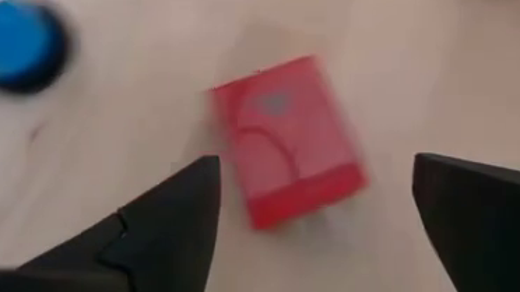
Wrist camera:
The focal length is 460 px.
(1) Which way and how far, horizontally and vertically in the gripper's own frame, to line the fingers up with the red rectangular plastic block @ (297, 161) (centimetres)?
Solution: 0.5 cm left, then 2.1 cm down
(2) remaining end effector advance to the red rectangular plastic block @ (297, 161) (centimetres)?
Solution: 4.7 cm
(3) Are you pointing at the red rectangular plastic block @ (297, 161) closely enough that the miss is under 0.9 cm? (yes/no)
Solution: no
